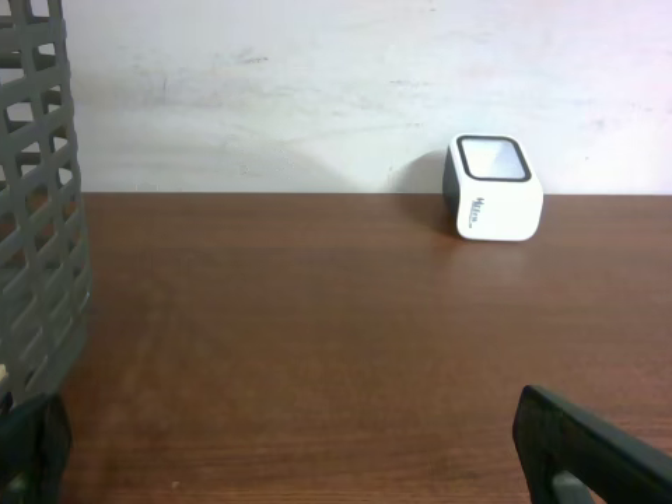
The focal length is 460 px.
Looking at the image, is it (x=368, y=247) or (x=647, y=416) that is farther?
(x=368, y=247)

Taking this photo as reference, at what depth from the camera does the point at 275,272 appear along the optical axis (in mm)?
451

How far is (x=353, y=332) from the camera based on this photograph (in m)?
0.380

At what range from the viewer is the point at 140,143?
0.583 m

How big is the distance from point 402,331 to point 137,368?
212 millimetres

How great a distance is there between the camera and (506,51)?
1.882 feet

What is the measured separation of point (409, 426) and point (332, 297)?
0.148m

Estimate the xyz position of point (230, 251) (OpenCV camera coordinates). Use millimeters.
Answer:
(-114, -1, 481)

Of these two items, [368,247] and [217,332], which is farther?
[368,247]

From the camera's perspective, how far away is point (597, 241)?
21.74 inches

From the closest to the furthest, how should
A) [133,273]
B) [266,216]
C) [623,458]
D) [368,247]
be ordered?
[623,458]
[133,273]
[368,247]
[266,216]

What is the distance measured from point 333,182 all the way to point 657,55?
427 mm

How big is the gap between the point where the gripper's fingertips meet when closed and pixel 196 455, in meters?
0.208

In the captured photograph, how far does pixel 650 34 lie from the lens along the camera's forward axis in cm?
58.1

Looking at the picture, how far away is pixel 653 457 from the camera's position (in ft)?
0.234

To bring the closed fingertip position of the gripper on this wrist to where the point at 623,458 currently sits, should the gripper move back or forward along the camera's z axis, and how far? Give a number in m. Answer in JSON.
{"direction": "back", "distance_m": 0.023}

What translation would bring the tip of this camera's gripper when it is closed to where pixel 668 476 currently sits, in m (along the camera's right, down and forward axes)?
(0.056, -0.003, -0.027)

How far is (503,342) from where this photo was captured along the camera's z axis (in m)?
0.381

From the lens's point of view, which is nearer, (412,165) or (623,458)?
(623,458)

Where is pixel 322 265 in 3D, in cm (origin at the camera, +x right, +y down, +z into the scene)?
(-1.5, 1.4, 46.7)

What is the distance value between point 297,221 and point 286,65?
194mm

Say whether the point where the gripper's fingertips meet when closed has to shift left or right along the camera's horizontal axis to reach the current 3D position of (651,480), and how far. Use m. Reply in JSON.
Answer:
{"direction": "right", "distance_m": 0.053}

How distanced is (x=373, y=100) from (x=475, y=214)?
19.9 cm

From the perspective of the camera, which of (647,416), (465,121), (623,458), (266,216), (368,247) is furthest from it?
(465,121)

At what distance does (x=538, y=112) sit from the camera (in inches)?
24.22

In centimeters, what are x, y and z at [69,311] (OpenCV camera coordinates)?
(-17.6, 3.9, 28.4)

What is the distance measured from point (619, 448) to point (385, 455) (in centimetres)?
22.7
